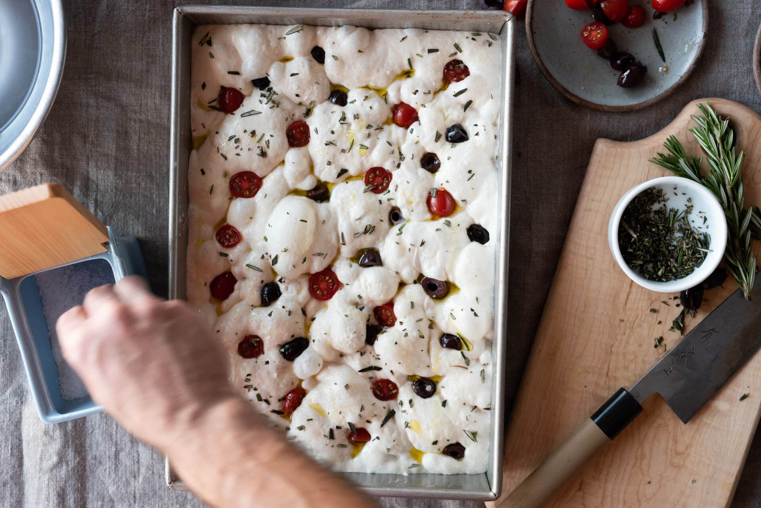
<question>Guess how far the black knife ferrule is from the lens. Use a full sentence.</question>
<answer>Seen from the camera, the black knife ferrule lies at a depth of 23.4 inches.</answer>
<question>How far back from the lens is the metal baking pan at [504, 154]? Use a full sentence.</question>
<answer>The metal baking pan at [504, 154] sits 22.1 inches from the camera.</answer>
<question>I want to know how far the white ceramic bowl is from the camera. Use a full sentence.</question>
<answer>Relative to the camera, the white ceramic bowl sits at a depth of 23.6 inches.</answer>
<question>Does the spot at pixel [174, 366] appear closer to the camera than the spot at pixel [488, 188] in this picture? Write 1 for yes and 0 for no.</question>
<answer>1</answer>
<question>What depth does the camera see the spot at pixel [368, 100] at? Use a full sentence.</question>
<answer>Measured from the camera, the spot at pixel [368, 100] is 23.2 inches away.</answer>
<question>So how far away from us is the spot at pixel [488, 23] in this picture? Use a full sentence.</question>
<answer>By my estimate, the spot at pixel [488, 23] is 22.4 inches from the camera.</answer>
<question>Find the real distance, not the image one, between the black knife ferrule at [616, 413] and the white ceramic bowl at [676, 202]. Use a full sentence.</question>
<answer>The black knife ferrule at [616, 413] and the white ceramic bowl at [676, 202] sit about 6.5 inches from each other.</answer>
